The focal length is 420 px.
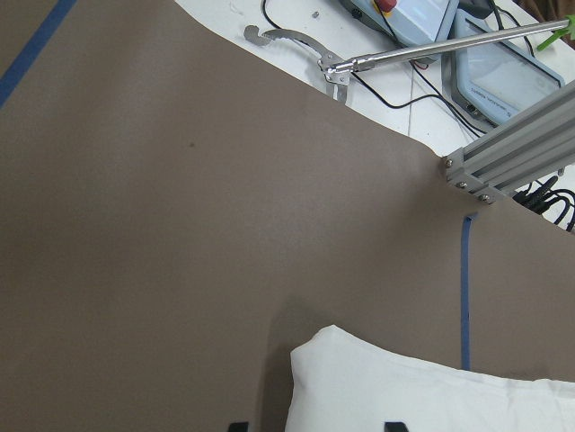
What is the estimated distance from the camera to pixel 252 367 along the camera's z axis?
272mm

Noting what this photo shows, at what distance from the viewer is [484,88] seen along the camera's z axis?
0.70 metres

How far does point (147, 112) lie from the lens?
30.5 centimetres

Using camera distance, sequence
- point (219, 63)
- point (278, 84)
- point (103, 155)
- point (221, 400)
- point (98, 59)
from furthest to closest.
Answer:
point (278, 84) → point (219, 63) → point (98, 59) → point (103, 155) → point (221, 400)

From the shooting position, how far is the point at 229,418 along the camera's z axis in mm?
254

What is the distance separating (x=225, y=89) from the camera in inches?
13.59

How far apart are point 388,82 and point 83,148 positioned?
1.600 feet

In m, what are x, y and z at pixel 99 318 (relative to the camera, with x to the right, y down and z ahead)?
(-0.109, 0.057, 0.241)

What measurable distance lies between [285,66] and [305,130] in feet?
0.69

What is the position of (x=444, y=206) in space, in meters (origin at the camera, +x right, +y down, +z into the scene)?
(0.157, -0.012, 0.420)

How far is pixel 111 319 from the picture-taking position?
0.800 ft

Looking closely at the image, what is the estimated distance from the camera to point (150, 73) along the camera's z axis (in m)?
0.32

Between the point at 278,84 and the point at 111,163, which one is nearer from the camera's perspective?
the point at 111,163

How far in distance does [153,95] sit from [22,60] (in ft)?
0.28

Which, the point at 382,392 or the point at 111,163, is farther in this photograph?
the point at 382,392

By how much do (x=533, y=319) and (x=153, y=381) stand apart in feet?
1.23

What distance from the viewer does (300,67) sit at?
0.55m
